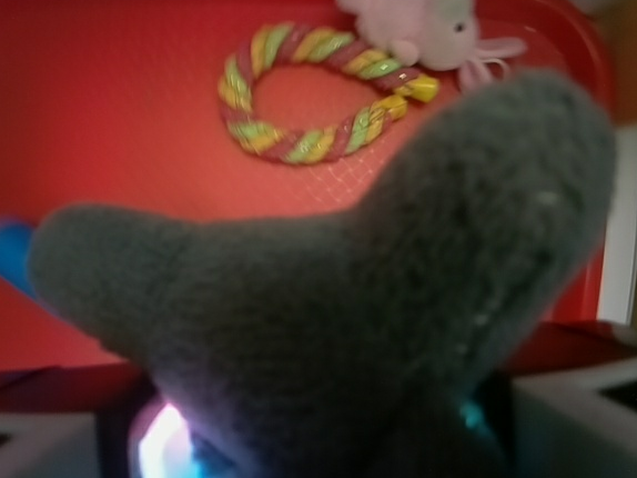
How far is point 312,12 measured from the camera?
196 millimetres

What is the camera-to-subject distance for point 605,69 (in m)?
0.19

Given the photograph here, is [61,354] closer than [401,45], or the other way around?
[401,45]

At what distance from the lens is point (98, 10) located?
19.5 centimetres

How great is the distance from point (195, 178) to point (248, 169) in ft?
0.10

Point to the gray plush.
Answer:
(331, 299)

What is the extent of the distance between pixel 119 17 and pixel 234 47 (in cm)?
7.1

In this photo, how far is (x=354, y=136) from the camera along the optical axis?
20.0 cm

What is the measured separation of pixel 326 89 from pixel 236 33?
0.06 metres

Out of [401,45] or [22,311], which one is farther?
[22,311]

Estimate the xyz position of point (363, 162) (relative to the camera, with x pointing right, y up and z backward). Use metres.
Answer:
(0.025, 0.042, -0.206)

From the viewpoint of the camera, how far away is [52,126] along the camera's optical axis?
20.4 cm

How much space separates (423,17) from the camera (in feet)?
0.56

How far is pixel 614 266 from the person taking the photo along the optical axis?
0.21 metres

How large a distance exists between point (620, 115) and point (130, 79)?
0.28 meters

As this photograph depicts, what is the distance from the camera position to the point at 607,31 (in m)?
0.19

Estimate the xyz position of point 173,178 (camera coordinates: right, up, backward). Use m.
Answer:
(-0.084, 0.035, -0.208)
